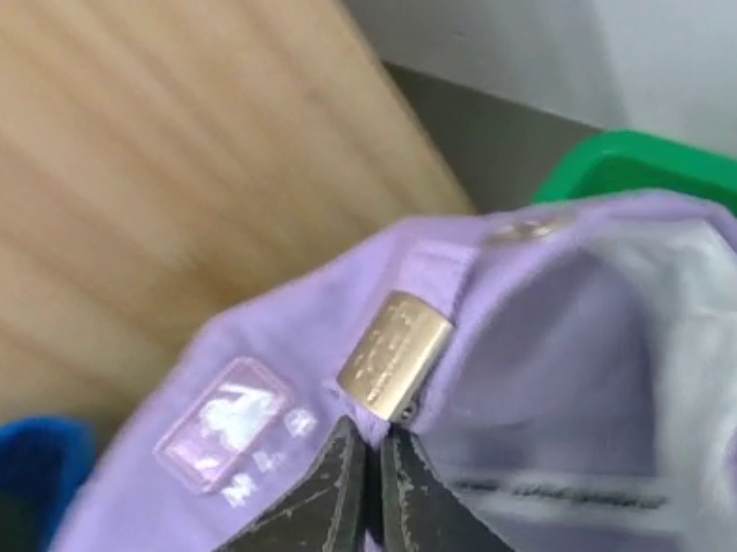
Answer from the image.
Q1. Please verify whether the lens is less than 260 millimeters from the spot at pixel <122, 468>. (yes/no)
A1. yes

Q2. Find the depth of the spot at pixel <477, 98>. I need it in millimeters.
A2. roughly 392 millimeters

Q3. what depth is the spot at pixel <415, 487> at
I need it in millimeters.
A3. roughly 103 millimeters

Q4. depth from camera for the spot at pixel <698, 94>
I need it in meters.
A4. roughly 0.275 meters

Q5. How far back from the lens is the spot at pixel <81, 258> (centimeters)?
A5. roughly 19.3 centimeters

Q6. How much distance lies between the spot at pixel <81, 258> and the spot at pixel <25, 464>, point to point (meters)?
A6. roughly 0.054 meters

